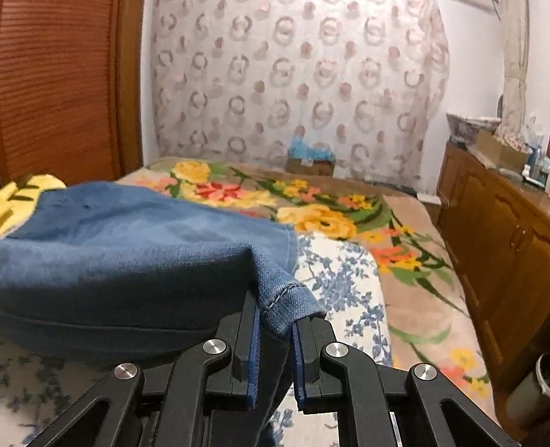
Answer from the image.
Going straight from the point at (397, 311) to the floral blanket at (327, 206) covers 63.3 cm.
As the crow flies, the point at (314, 119) to the blue-flowered sheet at (351, 281) is 184.3 cm.
The range from the camera to the blue-flowered sheet at (351, 281) is 38.2 cm.
